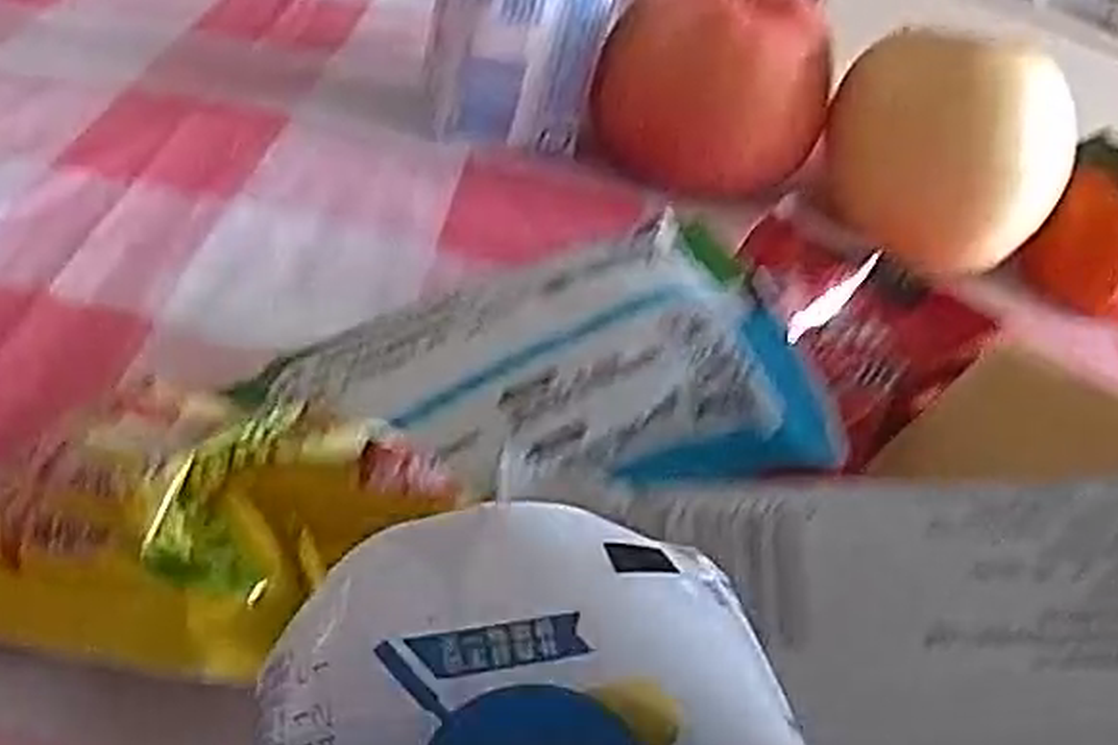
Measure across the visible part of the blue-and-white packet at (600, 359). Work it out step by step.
True span ≈ 10.0 cm
Opposite edges: (273, 403), (787, 335)
Span in the image = √((787 − 273)² + (403 − 335)²) = 518 px
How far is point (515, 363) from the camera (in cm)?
21.2
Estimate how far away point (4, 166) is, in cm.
29.2
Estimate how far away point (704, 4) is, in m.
0.33
